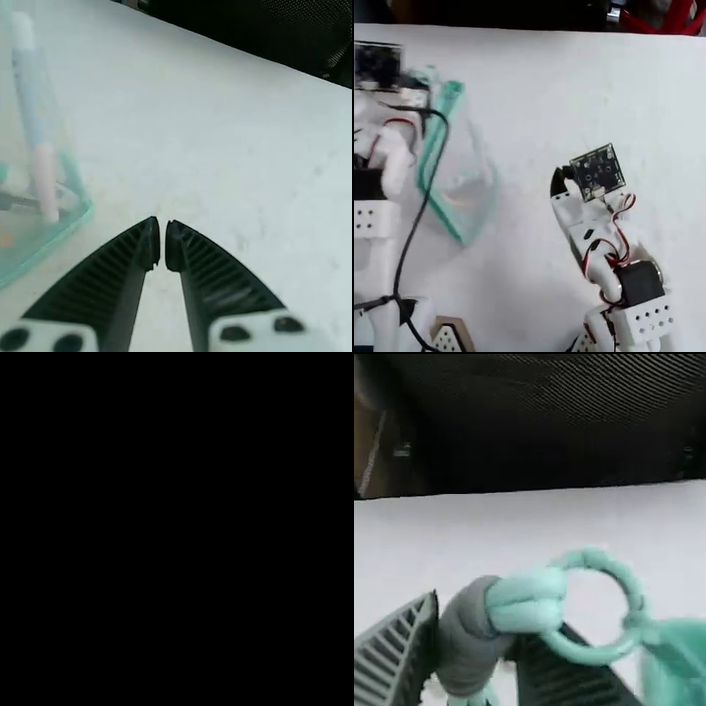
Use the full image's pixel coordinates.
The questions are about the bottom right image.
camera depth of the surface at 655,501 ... 44 centimetres.
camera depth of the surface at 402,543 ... 41 centimetres.
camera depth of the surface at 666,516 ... 43 centimetres.
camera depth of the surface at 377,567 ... 39 centimetres.
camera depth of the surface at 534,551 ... 41 centimetres.
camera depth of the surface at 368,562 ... 40 centimetres.
